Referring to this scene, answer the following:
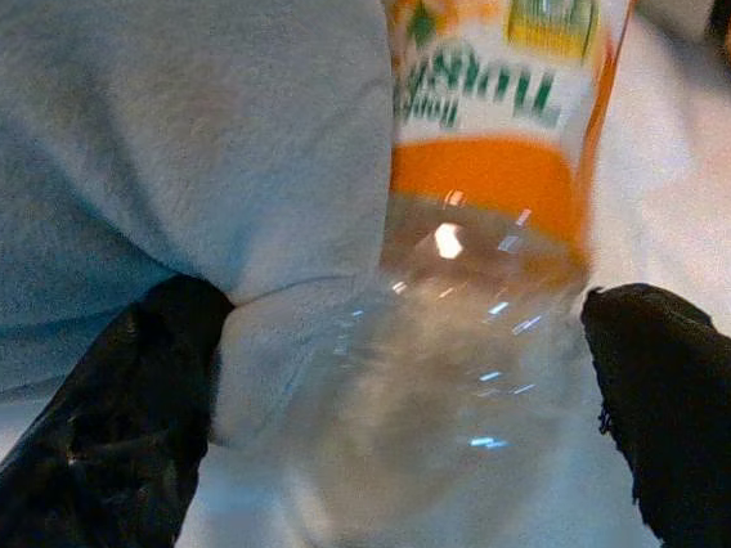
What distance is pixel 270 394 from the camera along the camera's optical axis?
0.085 meters

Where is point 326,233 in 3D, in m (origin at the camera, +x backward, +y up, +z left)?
(-0.078, 0.006, 0.006)

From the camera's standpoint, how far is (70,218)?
2.89 inches

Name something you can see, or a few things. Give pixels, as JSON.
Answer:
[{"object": "clear bottle", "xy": [478, 273]}]

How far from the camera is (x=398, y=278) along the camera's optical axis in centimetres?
9.5

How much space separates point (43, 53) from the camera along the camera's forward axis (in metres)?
0.065

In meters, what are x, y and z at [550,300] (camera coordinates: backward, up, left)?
(-0.100, -0.005, -0.035)

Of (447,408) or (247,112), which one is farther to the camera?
(447,408)

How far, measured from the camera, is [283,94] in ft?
0.258

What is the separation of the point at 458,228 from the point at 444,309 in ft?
0.059

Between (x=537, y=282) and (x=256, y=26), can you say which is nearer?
(x=256, y=26)

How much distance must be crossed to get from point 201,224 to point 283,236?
12mm

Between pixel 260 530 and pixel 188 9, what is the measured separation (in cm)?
9.6

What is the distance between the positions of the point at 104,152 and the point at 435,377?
0.071m

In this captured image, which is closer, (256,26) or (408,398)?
(256,26)

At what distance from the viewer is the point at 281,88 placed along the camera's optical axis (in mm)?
79

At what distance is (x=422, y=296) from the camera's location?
99mm

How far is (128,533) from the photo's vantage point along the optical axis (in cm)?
6.5
